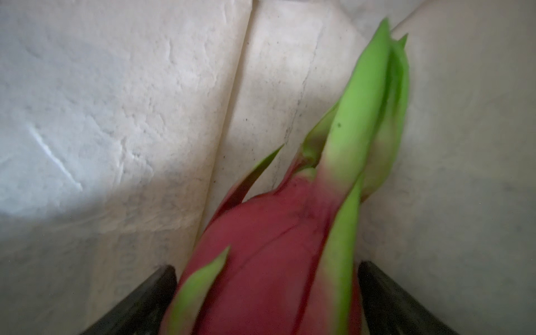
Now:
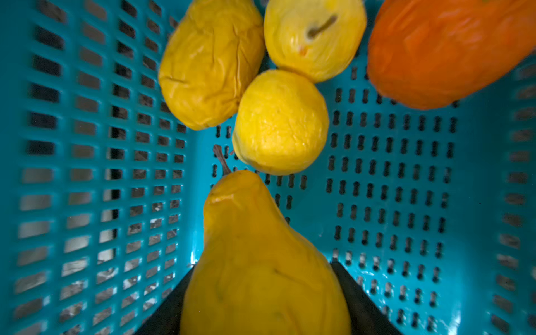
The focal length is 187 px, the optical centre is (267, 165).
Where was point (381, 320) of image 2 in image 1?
on the gripper
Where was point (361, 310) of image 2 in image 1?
on the gripper
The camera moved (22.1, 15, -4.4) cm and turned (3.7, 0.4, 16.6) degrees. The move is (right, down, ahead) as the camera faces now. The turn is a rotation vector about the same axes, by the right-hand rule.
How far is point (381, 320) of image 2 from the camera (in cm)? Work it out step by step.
Match in image 1: it moves with the camera, so can't triangulate
Depth by eye ≈ 6.2 cm
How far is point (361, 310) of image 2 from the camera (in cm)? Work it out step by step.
Match in image 1: it moves with the camera, so can't triangulate
Depth by eye ≈ 6.9 cm
